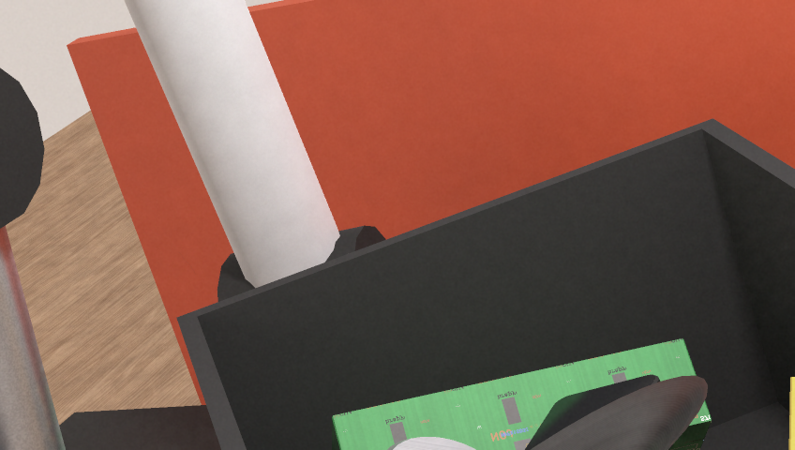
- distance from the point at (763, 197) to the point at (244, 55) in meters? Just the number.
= 0.40
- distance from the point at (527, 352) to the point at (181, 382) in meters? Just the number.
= 3.23
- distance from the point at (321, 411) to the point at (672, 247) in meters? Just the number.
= 0.27
